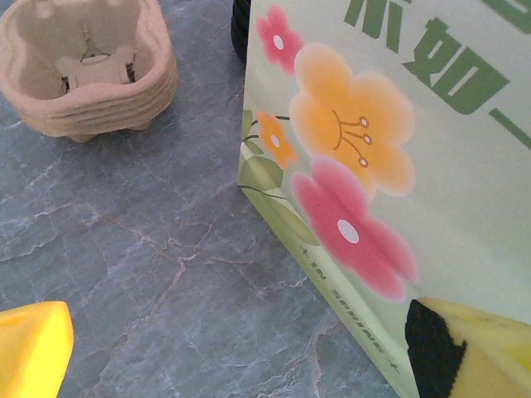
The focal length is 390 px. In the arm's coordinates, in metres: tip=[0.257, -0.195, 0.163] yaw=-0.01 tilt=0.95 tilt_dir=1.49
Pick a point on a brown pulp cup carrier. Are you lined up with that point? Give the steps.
Brown pulp cup carrier: at (87, 69)
Going straight down, the gripper lands at: (216, 359)
Gap right in the picture ~ -0.097 m
Gap up in the picture ~ 0.190 m
Picture right, in the arm's axes = (cos(yaw), sin(yaw)) = (cos(-0.01), sin(-0.01)) = (1.000, -0.010)
Picture up, in the arm's axes = (-sin(yaw), cos(yaw)) = (0.010, 1.000)
Move = gap right * picture right + gap up * picture up = -0.097 * (1.000, -0.010) + 0.190 * (0.010, 1.000) = (-0.095, 0.191) m
Goal = tip + move = (0.257, -0.195) + (-0.095, 0.191) = (0.162, -0.004) m
Length of the move = sqrt((-0.095)**2 + 0.191**2) = 0.213 m
Lined up (within 0.02 m)? 0.213 >= 0.02, so no
